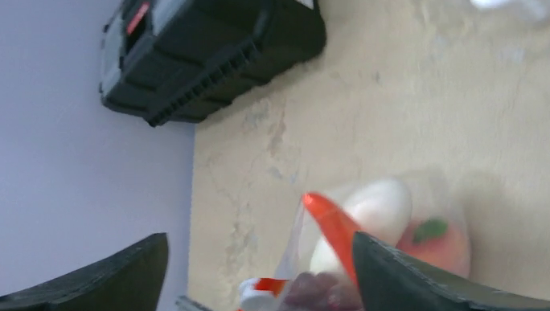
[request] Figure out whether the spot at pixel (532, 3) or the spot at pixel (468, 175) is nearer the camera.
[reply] the spot at pixel (532, 3)
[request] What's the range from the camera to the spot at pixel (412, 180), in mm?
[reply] 383 millimeters
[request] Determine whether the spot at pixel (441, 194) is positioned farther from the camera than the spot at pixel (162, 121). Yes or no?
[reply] no
